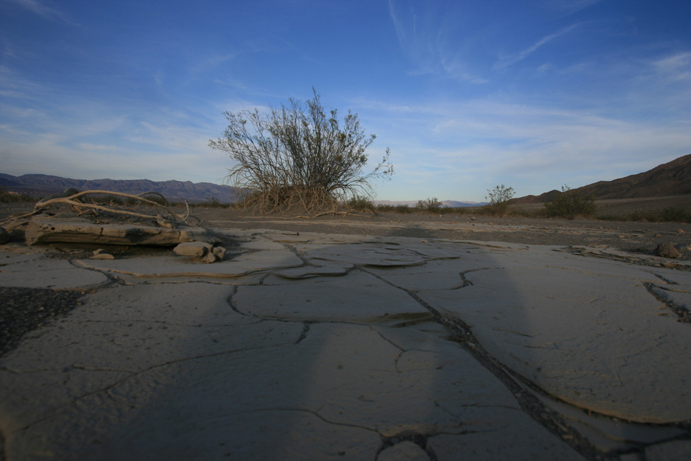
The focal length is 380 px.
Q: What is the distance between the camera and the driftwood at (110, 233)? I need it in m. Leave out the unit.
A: 1.72
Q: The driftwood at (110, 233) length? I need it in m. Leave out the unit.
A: 0.88
